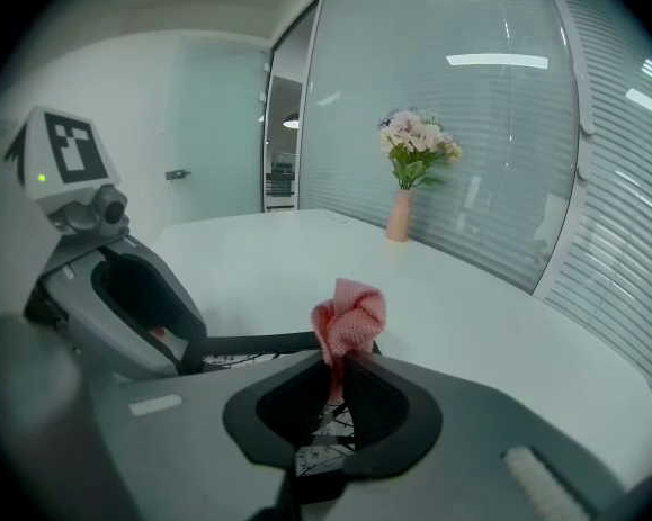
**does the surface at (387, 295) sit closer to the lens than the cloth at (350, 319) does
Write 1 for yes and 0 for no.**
0

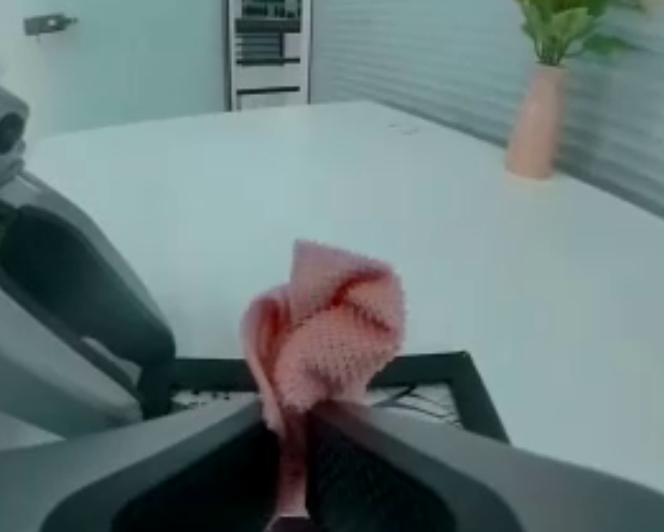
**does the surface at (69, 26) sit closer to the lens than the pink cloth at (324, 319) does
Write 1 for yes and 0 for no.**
0

